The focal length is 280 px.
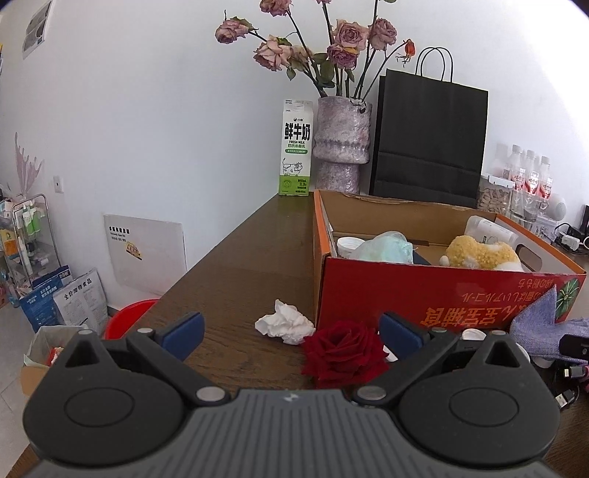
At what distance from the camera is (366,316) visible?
0.201 meters

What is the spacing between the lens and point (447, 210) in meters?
0.386

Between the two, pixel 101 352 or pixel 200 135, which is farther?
pixel 200 135

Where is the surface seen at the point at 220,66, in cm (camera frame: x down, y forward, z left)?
(-51.7, 65.0, 20.7)

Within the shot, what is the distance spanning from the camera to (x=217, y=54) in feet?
2.087

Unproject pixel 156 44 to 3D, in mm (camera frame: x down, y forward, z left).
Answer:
(-667, 642, 449)

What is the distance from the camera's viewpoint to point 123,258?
39.50 inches

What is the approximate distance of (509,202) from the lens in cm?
51.6

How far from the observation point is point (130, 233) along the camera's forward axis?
942 millimetres

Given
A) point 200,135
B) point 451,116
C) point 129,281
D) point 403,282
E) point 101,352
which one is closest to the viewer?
point 101,352

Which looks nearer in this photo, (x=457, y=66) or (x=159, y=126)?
(x=457, y=66)

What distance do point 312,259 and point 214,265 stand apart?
121 mm

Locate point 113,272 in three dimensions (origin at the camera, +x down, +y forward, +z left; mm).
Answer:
(120, 1059, 812)

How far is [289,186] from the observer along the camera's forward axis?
64.3 cm

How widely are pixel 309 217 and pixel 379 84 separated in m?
0.369

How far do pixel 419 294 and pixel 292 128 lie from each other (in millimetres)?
512

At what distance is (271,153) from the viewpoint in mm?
725

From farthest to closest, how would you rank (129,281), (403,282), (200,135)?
(129,281)
(200,135)
(403,282)

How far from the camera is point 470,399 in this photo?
0.048 m

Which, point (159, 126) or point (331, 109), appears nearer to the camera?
point (331, 109)

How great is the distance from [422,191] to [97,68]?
122.1 centimetres

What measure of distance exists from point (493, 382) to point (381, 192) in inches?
22.62

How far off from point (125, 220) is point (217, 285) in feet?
2.864
